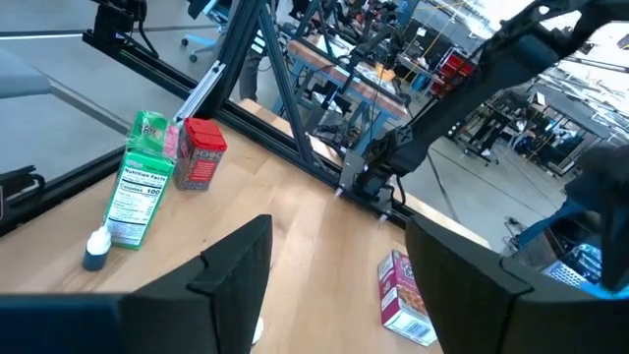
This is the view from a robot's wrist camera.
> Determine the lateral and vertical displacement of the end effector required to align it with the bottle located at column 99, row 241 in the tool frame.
left by 20.1cm; down by 9.9cm
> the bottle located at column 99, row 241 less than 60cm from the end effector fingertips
yes
